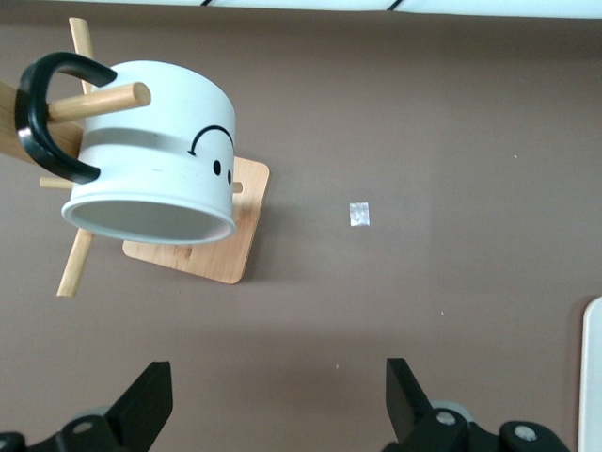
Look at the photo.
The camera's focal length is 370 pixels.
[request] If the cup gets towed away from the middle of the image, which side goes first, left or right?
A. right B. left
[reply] B. left
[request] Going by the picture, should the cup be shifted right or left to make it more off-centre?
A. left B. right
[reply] A. left
